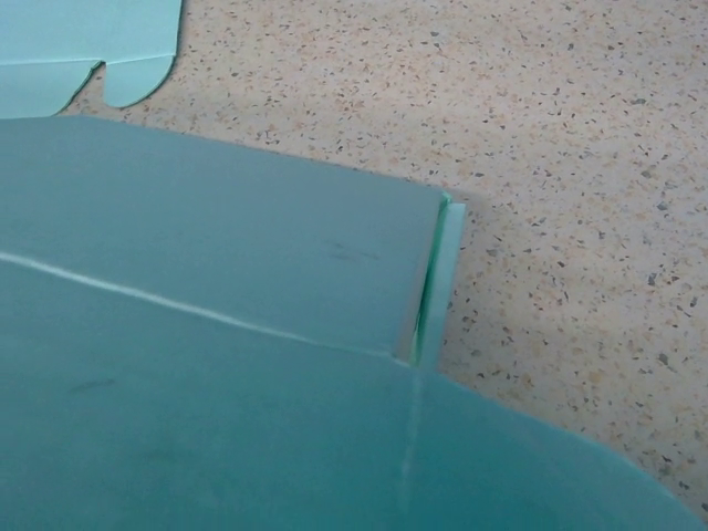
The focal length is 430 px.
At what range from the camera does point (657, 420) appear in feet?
0.483

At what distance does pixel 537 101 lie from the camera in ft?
0.694

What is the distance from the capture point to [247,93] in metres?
0.221

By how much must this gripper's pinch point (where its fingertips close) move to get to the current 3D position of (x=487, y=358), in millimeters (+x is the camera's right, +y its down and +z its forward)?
(47, -2, 66)

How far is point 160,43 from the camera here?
23.8 centimetres

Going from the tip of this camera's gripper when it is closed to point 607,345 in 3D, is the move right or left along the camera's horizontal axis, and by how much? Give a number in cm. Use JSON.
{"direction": "right", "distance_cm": 9.2}

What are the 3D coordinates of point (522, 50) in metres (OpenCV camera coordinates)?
(0.088, -0.116, 0.227)

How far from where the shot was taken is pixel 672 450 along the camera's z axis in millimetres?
143

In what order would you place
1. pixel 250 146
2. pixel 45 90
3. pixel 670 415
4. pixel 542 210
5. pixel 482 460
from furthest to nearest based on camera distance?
1. pixel 45 90
2. pixel 250 146
3. pixel 542 210
4. pixel 670 415
5. pixel 482 460

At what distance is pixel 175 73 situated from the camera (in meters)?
0.230

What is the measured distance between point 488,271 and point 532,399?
0.051m

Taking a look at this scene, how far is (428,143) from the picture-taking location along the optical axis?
203 millimetres

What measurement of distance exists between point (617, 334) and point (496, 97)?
12.5 cm

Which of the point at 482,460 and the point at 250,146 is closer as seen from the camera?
the point at 482,460

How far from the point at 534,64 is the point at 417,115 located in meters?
0.071

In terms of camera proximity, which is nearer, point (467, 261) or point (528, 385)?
point (528, 385)

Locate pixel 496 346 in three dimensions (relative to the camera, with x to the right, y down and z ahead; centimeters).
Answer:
(5.2, 2.9, 16.1)

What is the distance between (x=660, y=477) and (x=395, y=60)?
21.4 cm

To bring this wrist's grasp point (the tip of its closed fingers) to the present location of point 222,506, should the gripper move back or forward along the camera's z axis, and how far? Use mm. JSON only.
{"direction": "back", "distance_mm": 33}

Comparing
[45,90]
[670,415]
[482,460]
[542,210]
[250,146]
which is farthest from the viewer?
[45,90]

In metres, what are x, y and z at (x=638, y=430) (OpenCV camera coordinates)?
(0.097, 0.055, 0.146)

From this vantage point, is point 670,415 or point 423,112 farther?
point 423,112

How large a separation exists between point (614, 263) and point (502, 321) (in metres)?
0.054

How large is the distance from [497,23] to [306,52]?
106mm

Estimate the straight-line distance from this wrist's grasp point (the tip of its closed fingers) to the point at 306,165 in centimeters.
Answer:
11.8

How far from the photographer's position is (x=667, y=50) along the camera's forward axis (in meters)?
0.223

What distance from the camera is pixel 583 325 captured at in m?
0.163
